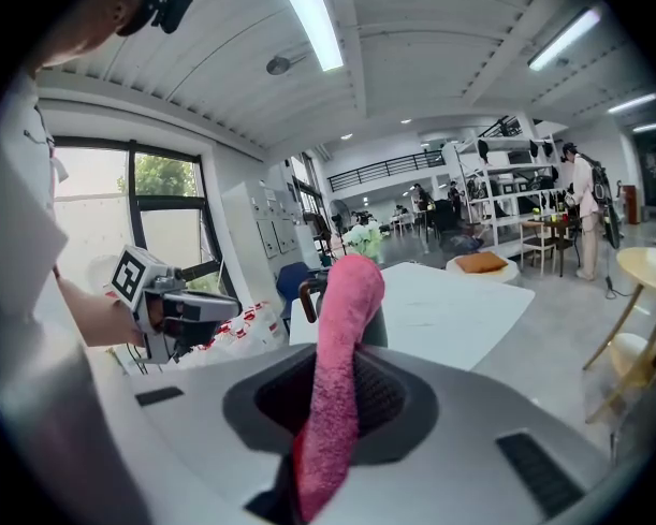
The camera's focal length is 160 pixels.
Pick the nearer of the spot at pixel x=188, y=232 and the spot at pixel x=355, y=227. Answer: The spot at pixel x=355, y=227 is in front.
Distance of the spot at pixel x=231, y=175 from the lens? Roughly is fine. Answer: The spot at pixel x=231, y=175 sits about 6 feet away.
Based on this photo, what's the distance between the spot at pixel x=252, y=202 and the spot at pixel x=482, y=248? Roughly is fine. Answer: Close to 10 feet.
